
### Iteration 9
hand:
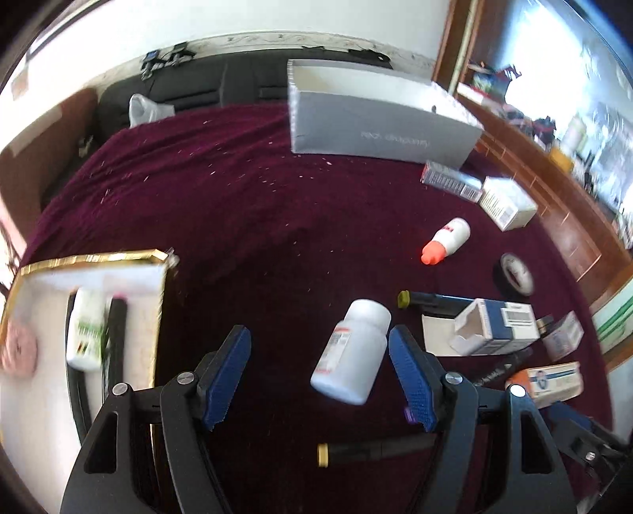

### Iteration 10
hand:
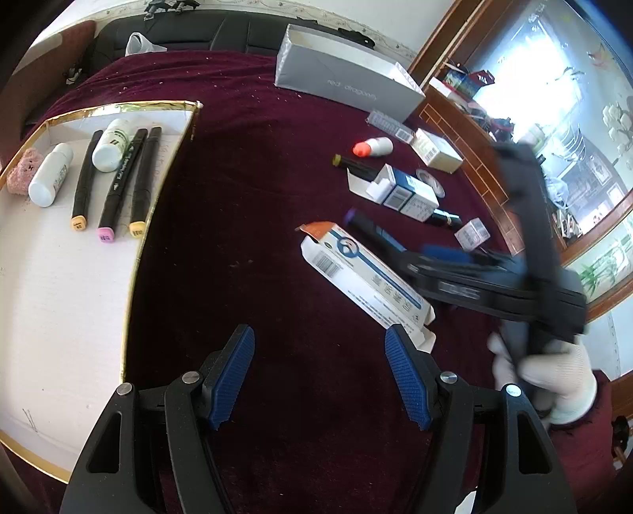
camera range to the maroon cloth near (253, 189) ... 207 mm
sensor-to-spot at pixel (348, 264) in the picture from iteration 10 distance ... 181 mm
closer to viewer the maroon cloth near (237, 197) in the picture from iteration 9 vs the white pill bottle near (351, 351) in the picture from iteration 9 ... The white pill bottle
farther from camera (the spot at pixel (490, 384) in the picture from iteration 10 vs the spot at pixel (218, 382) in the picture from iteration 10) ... The spot at pixel (490, 384) in the picture from iteration 10
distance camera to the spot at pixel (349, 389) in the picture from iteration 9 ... 114 mm
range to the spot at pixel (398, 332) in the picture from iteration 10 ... 104 mm
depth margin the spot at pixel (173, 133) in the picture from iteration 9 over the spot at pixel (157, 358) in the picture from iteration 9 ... 226 mm
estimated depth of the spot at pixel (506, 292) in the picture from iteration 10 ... 104 mm
